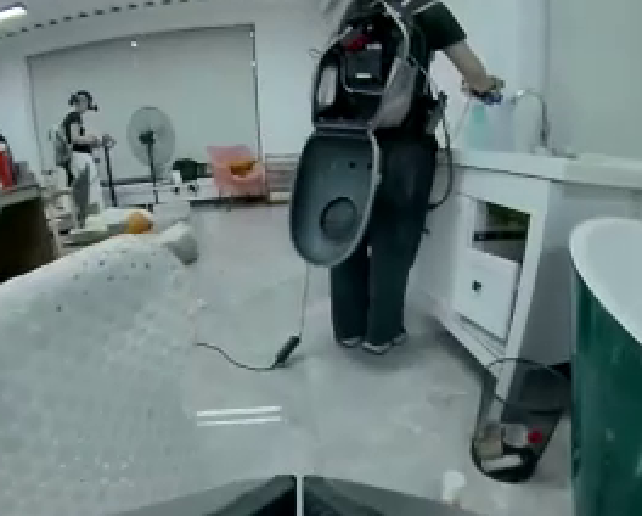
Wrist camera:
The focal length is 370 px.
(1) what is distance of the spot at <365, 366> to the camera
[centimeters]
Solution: about 137.1 centimeters
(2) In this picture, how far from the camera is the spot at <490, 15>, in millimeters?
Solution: about 1602 millimeters
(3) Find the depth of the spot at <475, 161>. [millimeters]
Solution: about 1089 millimeters
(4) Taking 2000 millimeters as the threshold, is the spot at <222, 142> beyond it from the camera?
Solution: yep
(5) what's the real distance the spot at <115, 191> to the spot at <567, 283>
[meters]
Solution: about 5.688 meters
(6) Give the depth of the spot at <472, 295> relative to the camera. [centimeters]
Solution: about 111.4 centimeters
